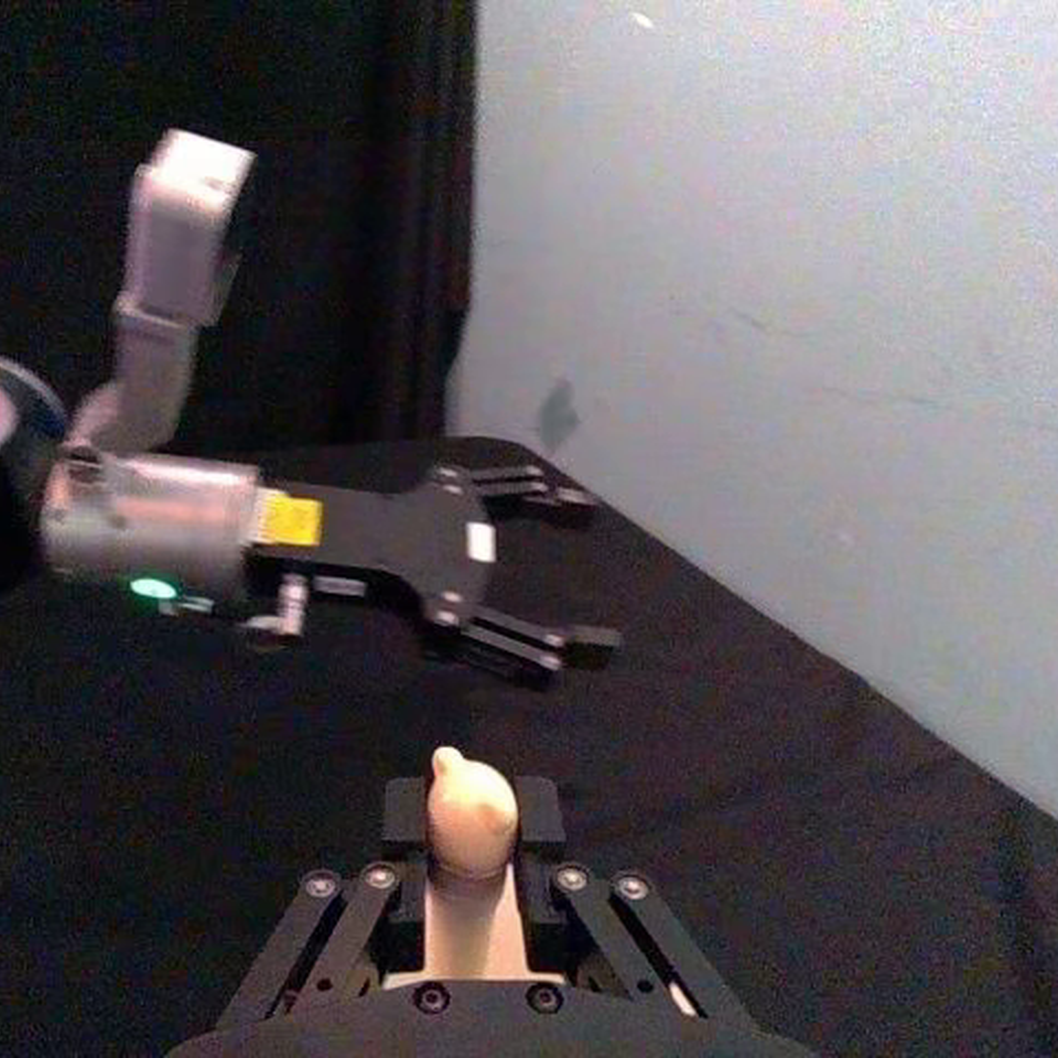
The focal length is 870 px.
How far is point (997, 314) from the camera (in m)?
0.428
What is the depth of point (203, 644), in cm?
50.6
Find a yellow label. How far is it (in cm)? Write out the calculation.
Pixel: (289, 519)
Edges: (265, 521), (320, 521)
Span in the image = 320 − 265 = 55 px
Actual span ≈ 2.2 cm
Distance = focal length × actual span ÷ span in the image = 870 × 2.2 ÷ 55 = 34.8 cm
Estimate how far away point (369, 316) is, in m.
0.966
